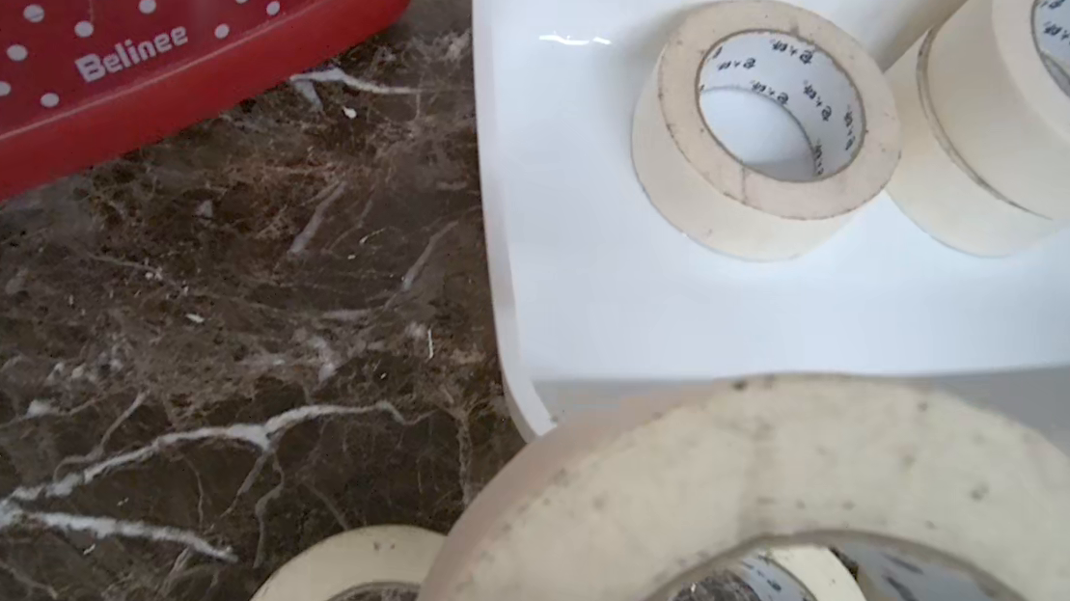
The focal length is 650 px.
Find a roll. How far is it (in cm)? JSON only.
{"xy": [770, 50], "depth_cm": 32.3}
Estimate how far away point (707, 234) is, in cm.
31.2
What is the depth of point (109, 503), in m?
0.26
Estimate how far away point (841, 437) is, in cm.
7.1
